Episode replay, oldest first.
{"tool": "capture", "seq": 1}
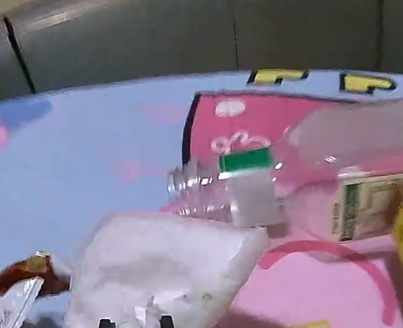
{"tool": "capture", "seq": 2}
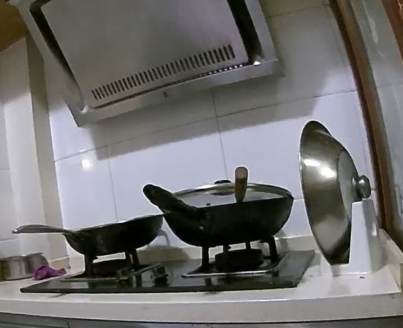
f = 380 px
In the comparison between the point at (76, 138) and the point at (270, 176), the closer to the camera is the point at (270, 176).
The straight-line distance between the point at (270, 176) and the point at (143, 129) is 48.7 cm.
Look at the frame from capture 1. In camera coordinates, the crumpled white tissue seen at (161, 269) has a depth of 12.5 cm.
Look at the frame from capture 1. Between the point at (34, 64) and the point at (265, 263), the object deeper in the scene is the point at (34, 64).
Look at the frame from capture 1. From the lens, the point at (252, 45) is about 73.7 cm away.
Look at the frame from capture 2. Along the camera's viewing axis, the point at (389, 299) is 54.1 cm out.
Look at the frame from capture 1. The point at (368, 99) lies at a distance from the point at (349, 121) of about 15.5 cm.
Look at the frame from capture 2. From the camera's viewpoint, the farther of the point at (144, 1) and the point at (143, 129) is the point at (143, 129).
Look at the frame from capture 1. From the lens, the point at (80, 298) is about 12.3 cm away.
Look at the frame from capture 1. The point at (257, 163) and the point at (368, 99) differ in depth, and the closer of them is the point at (257, 163).
